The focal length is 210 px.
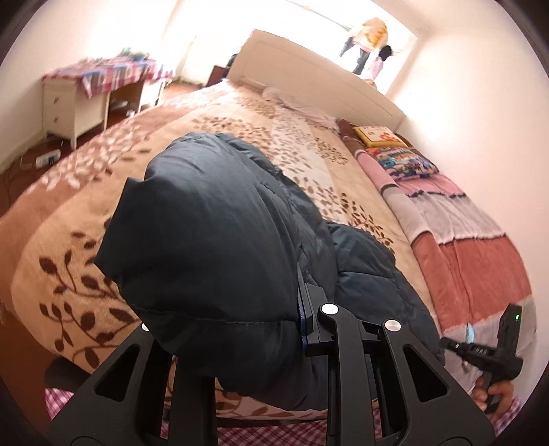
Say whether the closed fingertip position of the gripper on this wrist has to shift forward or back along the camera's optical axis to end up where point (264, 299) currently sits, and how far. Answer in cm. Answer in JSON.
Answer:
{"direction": "back", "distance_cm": 5.7}

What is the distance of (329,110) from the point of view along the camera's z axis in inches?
69.01

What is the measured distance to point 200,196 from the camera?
0.069 metres

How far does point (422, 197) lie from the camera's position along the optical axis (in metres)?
0.863

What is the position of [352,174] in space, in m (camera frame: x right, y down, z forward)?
(0.384, -0.210, 0.924)

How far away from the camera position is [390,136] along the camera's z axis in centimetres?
142.3

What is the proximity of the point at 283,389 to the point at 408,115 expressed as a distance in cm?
254.9

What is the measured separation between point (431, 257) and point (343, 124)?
4.880 feet

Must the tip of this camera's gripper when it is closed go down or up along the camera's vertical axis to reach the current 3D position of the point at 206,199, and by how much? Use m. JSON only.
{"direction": "up", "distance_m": 0.041}

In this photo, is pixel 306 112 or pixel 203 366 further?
pixel 306 112

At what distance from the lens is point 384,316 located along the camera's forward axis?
244 millimetres

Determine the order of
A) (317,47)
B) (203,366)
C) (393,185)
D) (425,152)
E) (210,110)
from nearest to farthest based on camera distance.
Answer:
(203,366) → (210,110) → (393,185) → (425,152) → (317,47)

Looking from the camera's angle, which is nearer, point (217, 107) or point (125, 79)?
point (217, 107)

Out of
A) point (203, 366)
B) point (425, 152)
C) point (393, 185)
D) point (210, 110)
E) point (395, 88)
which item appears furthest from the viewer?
point (395, 88)

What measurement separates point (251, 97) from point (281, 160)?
0.934 meters

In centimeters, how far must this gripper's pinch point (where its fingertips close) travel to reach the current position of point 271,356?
6.7

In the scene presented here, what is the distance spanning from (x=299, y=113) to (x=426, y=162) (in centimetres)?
103.4

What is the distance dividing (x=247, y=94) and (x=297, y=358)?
1601 mm

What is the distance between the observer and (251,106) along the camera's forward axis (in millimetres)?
1094

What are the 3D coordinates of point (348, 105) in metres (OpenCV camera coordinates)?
(0.746, -1.108, 1.721)

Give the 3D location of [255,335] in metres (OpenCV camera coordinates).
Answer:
(-0.006, 0.041, 0.065)

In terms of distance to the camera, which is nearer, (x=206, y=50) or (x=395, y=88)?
(x=395, y=88)

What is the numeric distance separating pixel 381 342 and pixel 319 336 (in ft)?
0.083

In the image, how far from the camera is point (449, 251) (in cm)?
60.4

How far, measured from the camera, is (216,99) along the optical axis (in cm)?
94.3

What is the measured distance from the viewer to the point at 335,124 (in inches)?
65.45

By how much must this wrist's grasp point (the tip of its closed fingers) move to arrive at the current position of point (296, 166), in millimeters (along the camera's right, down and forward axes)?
(82, -209, 546)
